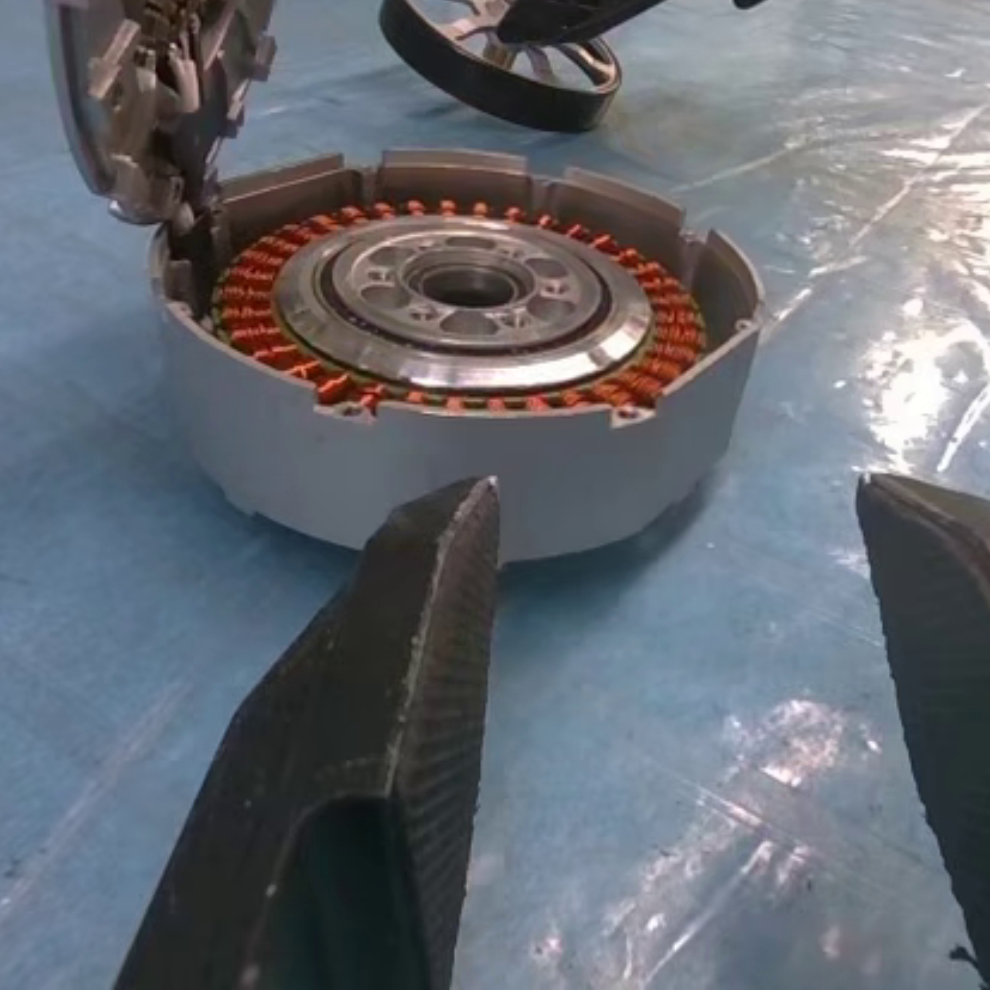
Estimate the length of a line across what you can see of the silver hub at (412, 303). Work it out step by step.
Real span ≈ 5.9 cm
Endpoints: (278, 303), (646, 303)
Span in the image = 646 - 278 = 368 px
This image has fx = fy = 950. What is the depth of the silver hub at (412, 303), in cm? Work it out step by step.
Distance = focal length * real span / span in the image = 950 * 5.9 / 368 = 15.2 cm
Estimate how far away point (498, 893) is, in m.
0.101
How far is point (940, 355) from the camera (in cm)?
21.3
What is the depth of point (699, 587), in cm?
14.3
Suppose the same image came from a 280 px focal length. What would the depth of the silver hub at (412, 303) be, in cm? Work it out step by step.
Distance = focal length * real span / span in the image = 280 * 5.9 / 368 = 4.5 cm
